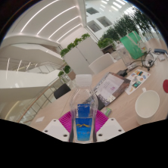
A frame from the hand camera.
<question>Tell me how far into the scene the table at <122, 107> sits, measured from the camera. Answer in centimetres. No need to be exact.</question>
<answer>26 cm</answer>
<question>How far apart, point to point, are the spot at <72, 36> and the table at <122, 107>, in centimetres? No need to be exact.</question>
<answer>808 cm</answer>
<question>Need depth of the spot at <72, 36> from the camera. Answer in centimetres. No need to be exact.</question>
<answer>600 cm</answer>
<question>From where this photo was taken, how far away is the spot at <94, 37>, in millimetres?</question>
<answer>5699 mm</answer>
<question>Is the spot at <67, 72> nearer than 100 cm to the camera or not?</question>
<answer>no</answer>
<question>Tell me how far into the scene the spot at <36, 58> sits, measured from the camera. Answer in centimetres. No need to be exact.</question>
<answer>385 cm</answer>
